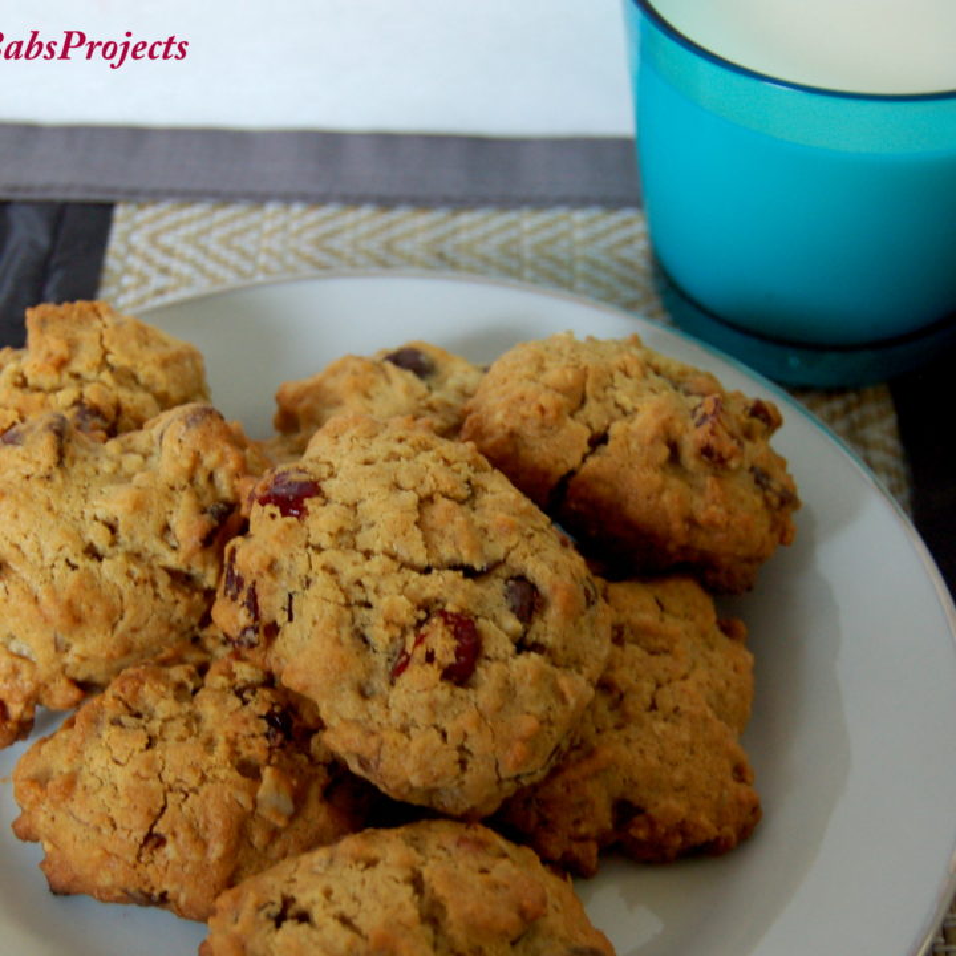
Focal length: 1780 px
Q1. Estimate the cookie @ (417, 612)'s real width, not how big it looks in the image. Answer in a sentence.
A1. Side to side, the width of the cookie @ (417, 612) is about 2.6 inches.

Q2. the depth at the cookie @ (417, 612)? Answer in a sentence.
A2. The cookie @ (417, 612) sits 11.6 inches from the camera.

